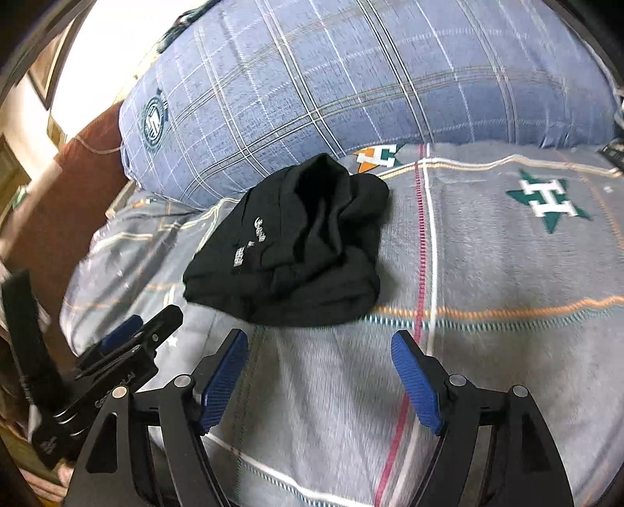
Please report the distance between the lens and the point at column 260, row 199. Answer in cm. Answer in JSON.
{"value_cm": 23.2}
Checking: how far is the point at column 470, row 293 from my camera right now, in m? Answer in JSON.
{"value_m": 0.153}
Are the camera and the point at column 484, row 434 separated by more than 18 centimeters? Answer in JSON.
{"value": false}
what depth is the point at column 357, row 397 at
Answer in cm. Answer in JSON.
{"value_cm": 14.9}
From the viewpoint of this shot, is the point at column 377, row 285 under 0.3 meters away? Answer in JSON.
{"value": true}
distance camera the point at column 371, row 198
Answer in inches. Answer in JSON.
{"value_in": 8.3}
